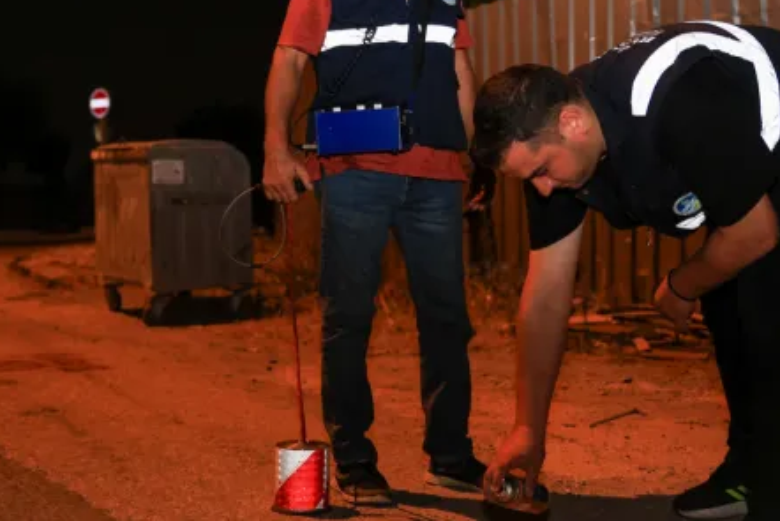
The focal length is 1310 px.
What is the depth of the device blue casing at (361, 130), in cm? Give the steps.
Endpoints: (313, 132), (408, 128)
Real size ≈ 31.4 cm
Size in pixels = √((408 − 313)² + (132 − 128)²) = 95 px
Distance = focal length × real size ÷ size in pixels = 1310 × 31.4 ÷ 95 = 433.0 cm
